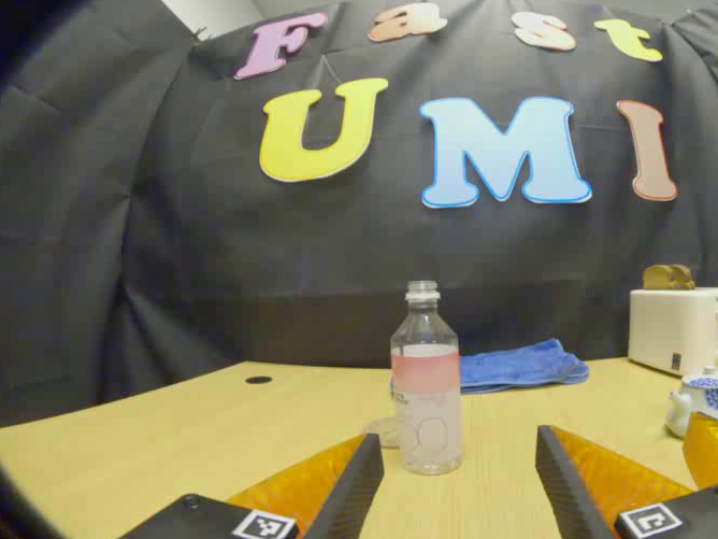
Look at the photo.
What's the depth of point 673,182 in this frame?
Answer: 56.8 centimeters
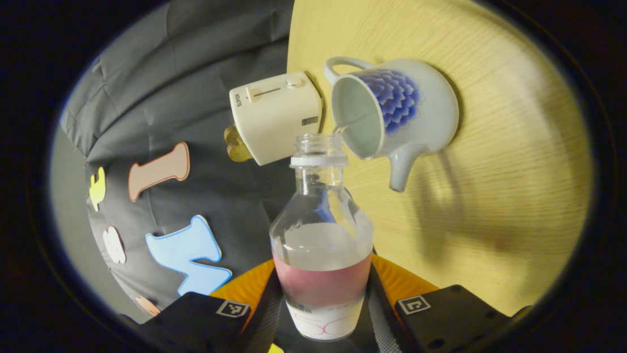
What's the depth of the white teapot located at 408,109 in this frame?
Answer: 8.7 centimeters
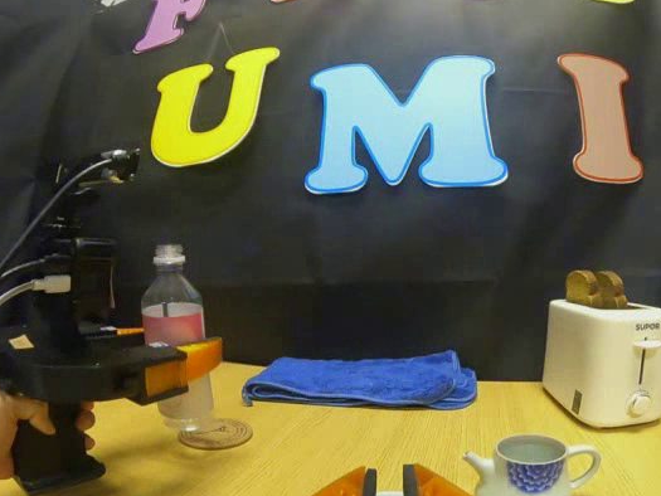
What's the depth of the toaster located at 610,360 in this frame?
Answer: 36.2 centimeters
